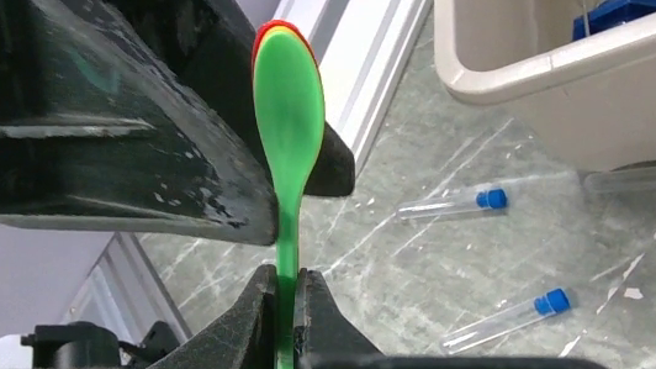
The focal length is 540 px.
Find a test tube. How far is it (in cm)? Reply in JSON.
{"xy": [549, 304], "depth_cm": 31.1}
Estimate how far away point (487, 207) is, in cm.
37.1
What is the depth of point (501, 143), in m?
0.384
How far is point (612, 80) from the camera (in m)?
0.219
